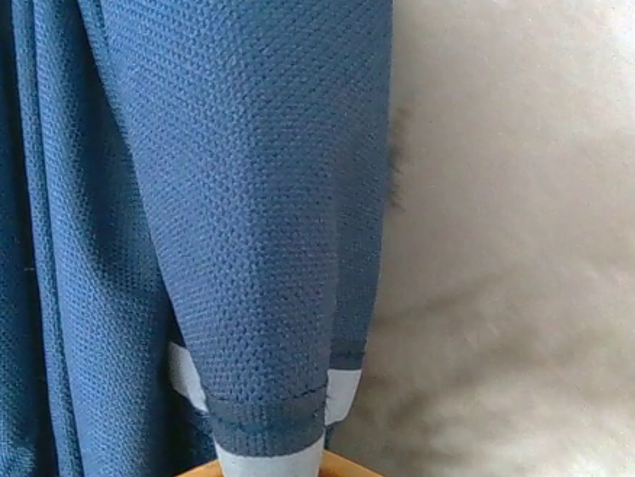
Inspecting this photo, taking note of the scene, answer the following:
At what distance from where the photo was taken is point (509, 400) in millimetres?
105

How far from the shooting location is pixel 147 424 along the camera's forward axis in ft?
0.301

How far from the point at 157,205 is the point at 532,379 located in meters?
0.075

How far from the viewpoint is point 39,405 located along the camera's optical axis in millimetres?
114

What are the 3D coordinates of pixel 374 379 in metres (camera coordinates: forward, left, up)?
(0.127, -0.013, -0.032)

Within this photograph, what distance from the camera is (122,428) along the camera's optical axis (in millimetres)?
90

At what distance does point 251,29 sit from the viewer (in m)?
0.055

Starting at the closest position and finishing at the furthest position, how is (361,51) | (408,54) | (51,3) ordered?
(361,51), (51,3), (408,54)

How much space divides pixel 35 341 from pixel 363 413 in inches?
2.90

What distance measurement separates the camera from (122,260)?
0.292 ft

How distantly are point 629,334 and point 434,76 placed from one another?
0.057 meters

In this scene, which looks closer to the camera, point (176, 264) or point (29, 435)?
point (176, 264)

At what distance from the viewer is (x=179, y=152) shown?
0.192ft

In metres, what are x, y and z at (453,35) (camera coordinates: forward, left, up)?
(0.109, -0.025, 0.038)

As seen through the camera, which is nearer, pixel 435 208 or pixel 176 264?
pixel 176 264

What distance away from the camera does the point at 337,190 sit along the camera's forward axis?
63mm

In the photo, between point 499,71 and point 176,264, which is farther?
point 499,71

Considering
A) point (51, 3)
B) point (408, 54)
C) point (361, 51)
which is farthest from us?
point (408, 54)

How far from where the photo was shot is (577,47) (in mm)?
94

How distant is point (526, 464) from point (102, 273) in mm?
83

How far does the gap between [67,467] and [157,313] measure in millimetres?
44

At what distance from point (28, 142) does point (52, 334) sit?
0.117 ft

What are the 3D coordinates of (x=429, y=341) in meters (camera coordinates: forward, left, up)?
(0.116, -0.023, -0.021)
